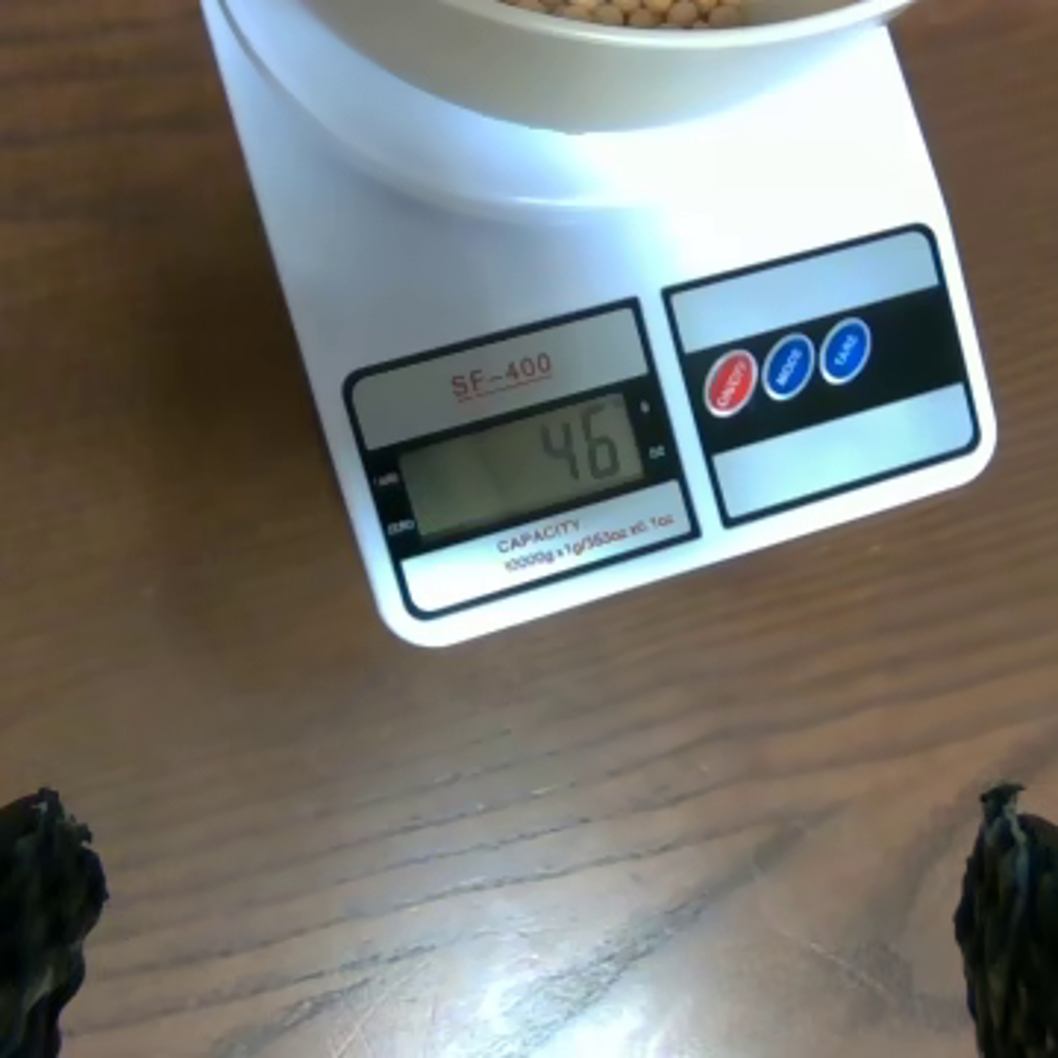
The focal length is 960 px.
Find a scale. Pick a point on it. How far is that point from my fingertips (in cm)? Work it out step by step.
Where the fingertips would meet: at (526, 869), depth ≈ 9.5 cm
Scale: at (636, 336), depth ≈ 21.0 cm
Ahead = object depth - fingertip depth = 21.0 - 9.5 = 11.5 cm
Right of the fingertips ≈ 2.3 cm
Down from the fingertips ≈ -7.7 cm
Total distance = √(ahead² + right² + down²) = √(11.5² + 2.3² + (-7.7)²) = 14.0 cm
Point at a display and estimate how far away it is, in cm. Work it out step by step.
Position in the image: (551, 456)
Edges: (412, 499), (632, 434)
Size in pixels = √((632 - 412)² + (499 - 434)²) = 229 px
Actual size ≈ 5.0 cm
Distance from the camera = focal length · actual size / size in pixels = 960 · 5.0 / 229 = 21.0 cm
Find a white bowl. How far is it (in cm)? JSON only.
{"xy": [545, 72], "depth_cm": 14.0}
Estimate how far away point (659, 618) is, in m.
0.227
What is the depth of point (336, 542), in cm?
21.9
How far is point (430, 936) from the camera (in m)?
0.214
